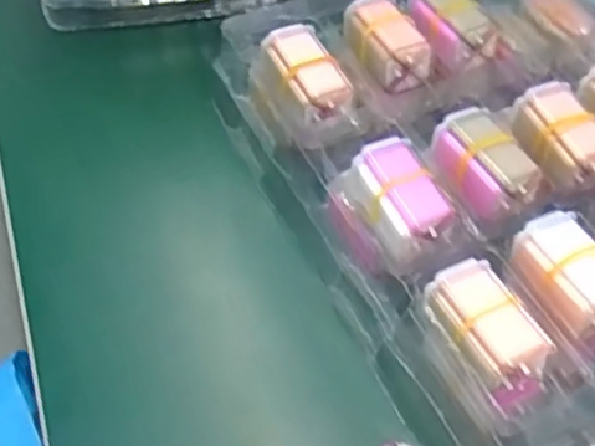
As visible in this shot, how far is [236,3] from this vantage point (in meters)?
0.574

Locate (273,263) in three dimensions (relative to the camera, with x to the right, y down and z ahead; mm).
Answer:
(-14, 25, 455)

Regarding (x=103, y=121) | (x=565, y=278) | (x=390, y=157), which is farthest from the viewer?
(x=103, y=121)

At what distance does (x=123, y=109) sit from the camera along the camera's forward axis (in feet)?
1.786

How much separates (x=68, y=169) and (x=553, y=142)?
318 millimetres

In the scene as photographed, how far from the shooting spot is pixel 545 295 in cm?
34.7

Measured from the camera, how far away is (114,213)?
1.668 ft

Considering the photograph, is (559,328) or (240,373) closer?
(559,328)

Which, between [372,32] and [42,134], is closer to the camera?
[372,32]

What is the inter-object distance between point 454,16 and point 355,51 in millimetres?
63

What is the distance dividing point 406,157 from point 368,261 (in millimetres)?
59

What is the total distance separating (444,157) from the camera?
0.407 meters

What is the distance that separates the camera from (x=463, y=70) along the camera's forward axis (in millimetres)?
469

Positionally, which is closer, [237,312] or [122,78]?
[237,312]

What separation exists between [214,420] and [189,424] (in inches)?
0.65

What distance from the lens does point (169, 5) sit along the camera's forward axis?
21.87 inches

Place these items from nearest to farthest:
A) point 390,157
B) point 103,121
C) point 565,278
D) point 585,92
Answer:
point 565,278
point 390,157
point 585,92
point 103,121

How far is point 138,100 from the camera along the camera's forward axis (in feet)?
1.797

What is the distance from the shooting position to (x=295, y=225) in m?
0.452

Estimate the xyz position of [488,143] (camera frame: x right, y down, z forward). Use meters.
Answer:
(0.101, -0.042, 0.392)

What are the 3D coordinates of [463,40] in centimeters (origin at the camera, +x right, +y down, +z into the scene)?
(10.0, -10.9, 45.5)

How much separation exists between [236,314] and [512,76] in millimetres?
227

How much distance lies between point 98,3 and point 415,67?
0.760 ft
